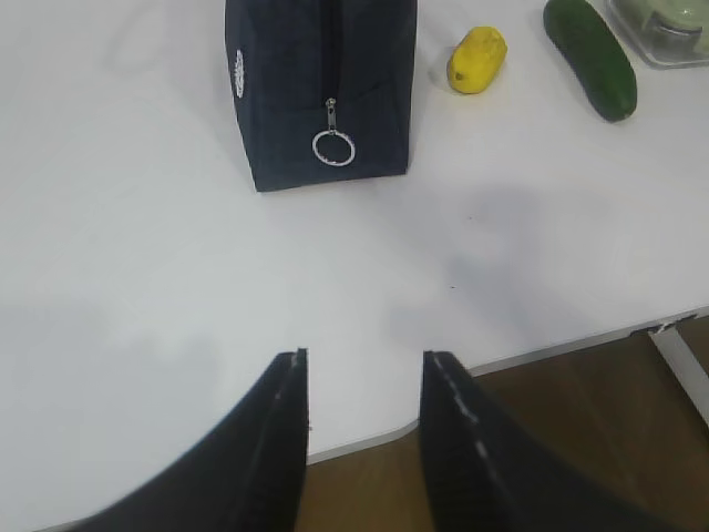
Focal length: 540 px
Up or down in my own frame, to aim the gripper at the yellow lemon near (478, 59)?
up
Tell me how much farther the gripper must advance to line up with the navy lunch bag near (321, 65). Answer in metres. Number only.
0.250
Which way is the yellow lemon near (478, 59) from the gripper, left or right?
right
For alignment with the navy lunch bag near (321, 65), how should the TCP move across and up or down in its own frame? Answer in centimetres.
left by 2.4; up by 5.7
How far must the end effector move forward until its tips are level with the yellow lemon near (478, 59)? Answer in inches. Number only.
15.5
